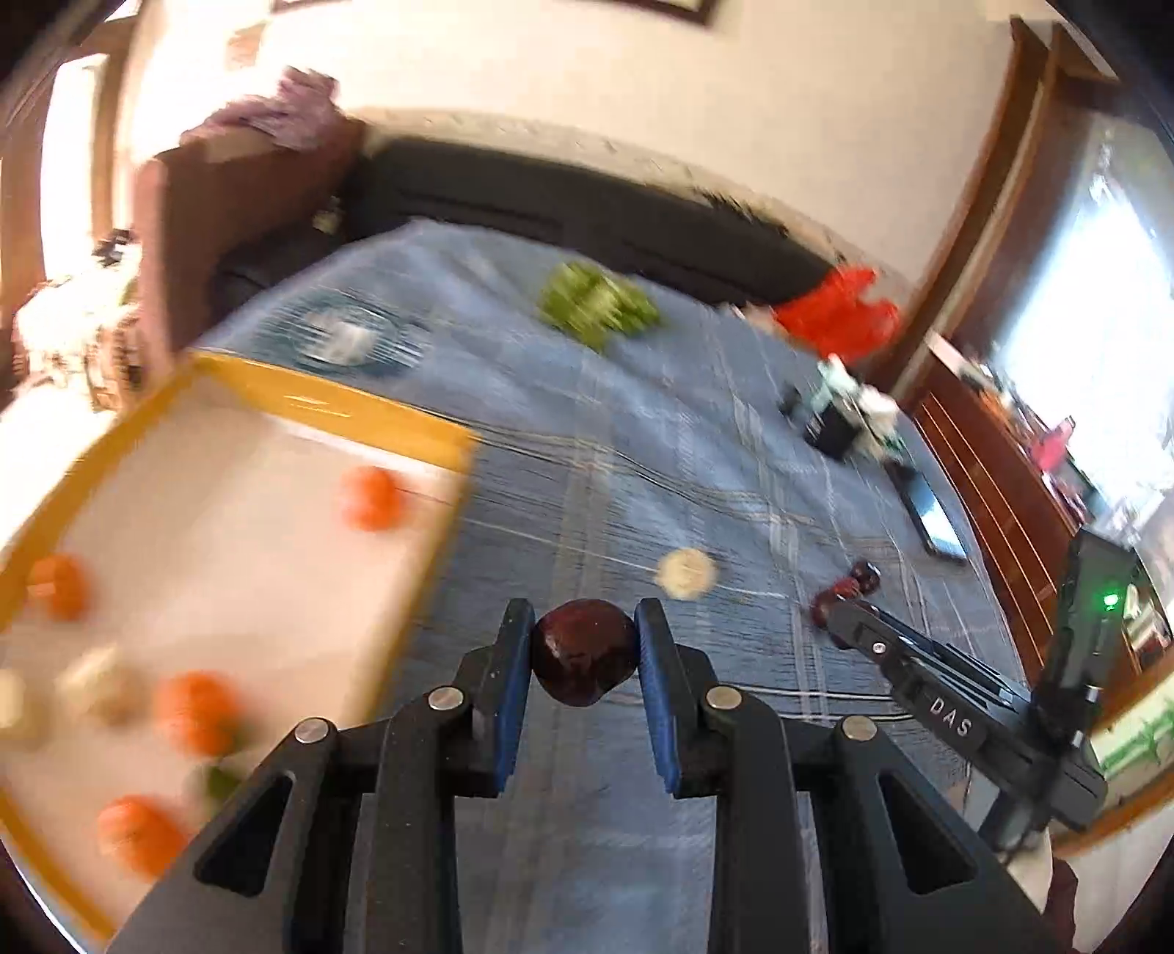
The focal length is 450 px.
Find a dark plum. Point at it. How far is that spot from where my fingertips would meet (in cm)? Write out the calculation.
Where the fingertips would meet: at (584, 611), depth: about 13.1 cm
Dark plum: at (584, 652), depth: about 10.4 cm
Forward = object depth - fingertip depth = 10.4 - 13.1 = -2.7 cm
Right of the fingertips: about 0.0 cm
Down from the fingertips: about 0.3 cm
Total distance = sqrt(forward^2 + right^2 + down^2) = sqrt((-2.7)^2 + 0.0^2 + 0.3^2) = 2.7 cm
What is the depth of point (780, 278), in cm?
132.0
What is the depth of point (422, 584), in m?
0.188
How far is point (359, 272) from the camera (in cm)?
41.6
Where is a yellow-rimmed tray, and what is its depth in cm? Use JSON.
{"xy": [243, 514], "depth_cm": 19.7}
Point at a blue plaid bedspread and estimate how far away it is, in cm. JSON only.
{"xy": [624, 478], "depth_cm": 30.9}
